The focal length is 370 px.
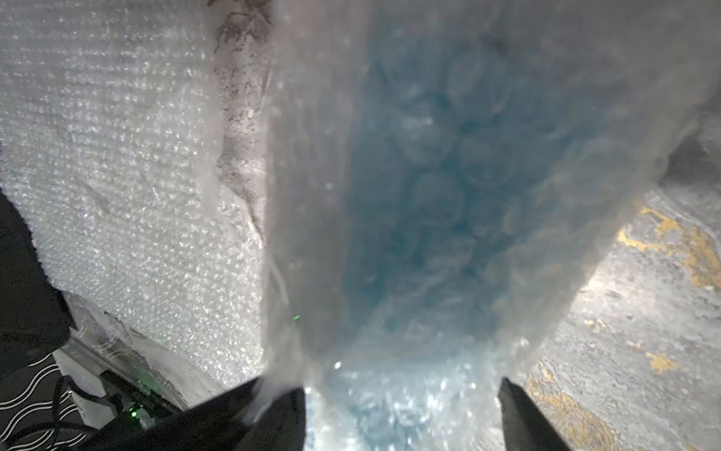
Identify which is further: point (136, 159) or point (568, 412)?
point (136, 159)

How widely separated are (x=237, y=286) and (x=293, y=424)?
0.19 meters

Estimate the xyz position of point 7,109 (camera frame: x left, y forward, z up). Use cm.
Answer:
(32.6, 38.2, 10.3)

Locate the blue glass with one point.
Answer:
[436, 176]

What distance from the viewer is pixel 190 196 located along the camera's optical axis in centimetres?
26.0

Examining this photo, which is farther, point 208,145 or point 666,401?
point 208,145

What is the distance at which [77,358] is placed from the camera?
59.3 centimetres

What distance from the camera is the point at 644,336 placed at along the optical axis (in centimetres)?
13.0

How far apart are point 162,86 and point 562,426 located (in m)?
0.28

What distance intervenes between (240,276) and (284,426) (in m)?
0.19

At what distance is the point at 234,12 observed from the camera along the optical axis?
0.18 m

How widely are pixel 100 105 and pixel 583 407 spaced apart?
344mm

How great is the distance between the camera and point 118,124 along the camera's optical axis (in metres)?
0.28

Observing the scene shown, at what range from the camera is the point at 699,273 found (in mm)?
112

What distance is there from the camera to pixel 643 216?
0.381 ft

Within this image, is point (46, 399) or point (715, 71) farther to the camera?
point (46, 399)

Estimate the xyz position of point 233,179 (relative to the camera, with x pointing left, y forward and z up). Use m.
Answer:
(0.074, 0.231, 0.027)

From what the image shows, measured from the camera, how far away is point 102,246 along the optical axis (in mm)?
371
